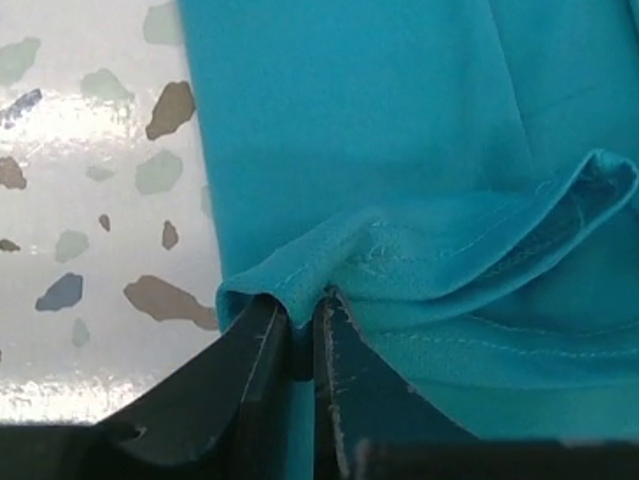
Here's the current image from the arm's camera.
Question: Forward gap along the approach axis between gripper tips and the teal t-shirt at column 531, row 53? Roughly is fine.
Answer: Around 10 cm

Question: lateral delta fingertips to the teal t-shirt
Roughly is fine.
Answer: Right by 7 cm

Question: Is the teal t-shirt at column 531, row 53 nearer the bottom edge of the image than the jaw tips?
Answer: No

